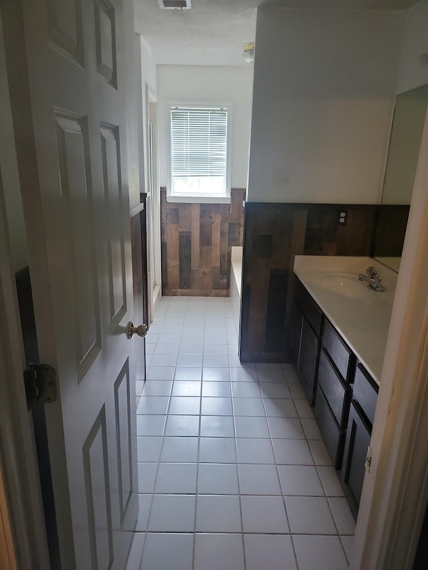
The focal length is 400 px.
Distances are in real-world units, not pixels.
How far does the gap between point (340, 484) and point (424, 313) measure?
1.50 meters

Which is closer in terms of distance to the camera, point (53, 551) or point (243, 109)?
point (53, 551)

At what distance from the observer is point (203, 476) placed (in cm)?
209

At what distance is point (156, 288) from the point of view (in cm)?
457

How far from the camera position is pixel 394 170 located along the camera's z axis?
8.87 ft

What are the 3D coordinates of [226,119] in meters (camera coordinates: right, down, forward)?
(0.13, -1.77, 4.30)

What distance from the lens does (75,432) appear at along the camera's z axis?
97cm

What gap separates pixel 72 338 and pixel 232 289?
3.64 meters

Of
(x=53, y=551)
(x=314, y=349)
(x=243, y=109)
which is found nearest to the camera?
(x=53, y=551)

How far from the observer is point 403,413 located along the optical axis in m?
1.00

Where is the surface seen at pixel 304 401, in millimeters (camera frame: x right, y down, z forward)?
(624, 801, 2760)

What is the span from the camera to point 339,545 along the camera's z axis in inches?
68.3

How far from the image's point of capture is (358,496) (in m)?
1.75

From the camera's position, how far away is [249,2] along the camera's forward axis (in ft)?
7.96

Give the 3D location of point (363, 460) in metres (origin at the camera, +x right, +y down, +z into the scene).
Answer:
(0.62, 0.73, 1.67)

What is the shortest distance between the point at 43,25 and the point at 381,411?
1194mm

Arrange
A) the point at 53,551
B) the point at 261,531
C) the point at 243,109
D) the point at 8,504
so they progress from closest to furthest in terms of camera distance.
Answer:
the point at 8,504
the point at 53,551
the point at 261,531
the point at 243,109

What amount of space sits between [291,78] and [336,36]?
0.37 metres

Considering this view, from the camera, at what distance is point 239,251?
4.62 m

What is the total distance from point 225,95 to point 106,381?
3799 mm

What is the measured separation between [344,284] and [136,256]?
1436 mm

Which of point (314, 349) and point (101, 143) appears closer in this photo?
point (101, 143)
